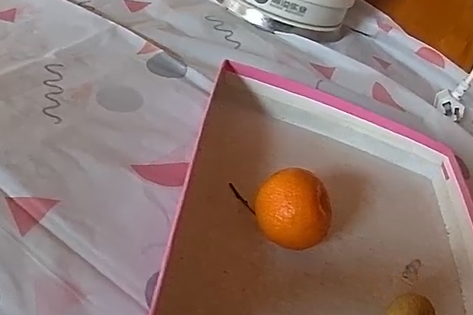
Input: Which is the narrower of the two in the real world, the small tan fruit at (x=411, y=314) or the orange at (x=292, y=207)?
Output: small tan fruit
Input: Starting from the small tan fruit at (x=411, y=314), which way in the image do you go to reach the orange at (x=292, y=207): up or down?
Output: up
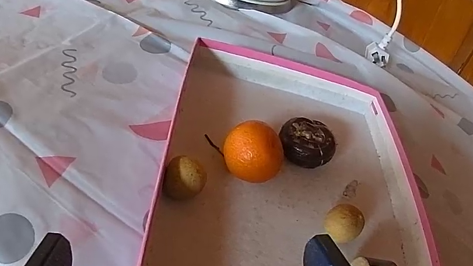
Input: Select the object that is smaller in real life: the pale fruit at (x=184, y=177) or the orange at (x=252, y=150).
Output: pale fruit
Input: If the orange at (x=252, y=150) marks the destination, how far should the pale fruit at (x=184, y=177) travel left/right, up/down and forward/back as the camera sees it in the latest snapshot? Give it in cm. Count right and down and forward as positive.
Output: [4, -1, 1]
